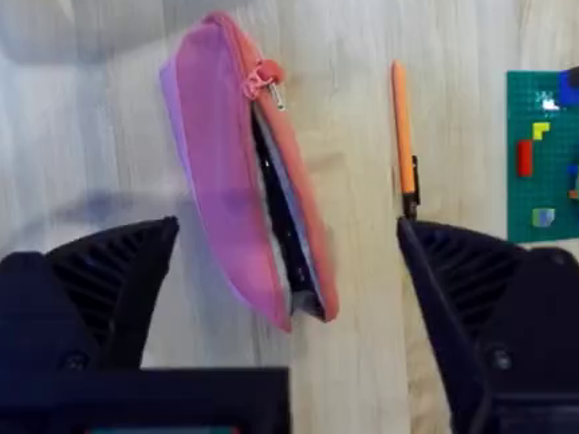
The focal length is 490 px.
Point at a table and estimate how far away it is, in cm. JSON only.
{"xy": [50, 126], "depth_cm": 35.7}
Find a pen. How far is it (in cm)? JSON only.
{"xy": [404, 133], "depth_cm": 42.2}
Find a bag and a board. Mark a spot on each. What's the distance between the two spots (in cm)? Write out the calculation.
Bag: at (237, 206), depth: about 31.8 cm
Board: at (575, 153), depth: about 47.0 cm
Offset across the image: about 31.3 cm
Depth offset = 47.0 - 31.8 = 15.2 cm
Distance = sqrt(offset across the image^2 + depth offset^2) = sqrt(31.3^2 + 15.2^2) = 34.8 cm
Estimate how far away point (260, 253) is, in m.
0.32
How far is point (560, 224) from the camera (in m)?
0.47
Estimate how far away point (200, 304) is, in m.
0.39
